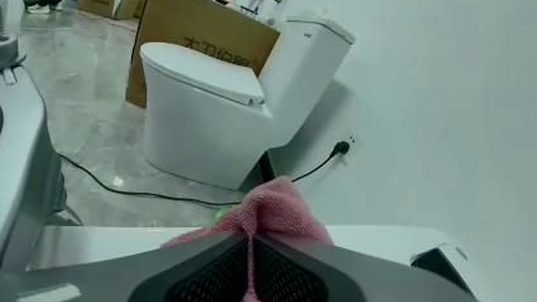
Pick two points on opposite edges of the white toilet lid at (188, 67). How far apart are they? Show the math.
Physical size ≈ 40.6 cm
Edges: (140, 52), (262, 91)
Size in the image = sqrt((262 - 140)^2 + (91 - 52)^2) = 128 px
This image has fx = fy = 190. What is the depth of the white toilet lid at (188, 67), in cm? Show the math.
Distance from the camera = focal length * physical size / size in the image = 190 * 40.6 / 128 = 60.3 cm
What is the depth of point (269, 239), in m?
0.095
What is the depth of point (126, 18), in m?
2.520
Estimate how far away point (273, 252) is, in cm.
8.4
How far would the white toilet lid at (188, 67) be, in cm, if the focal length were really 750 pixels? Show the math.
Distance from the camera = focal length * physical size / size in the image = 750 * 40.6 / 128 = 237.9 cm
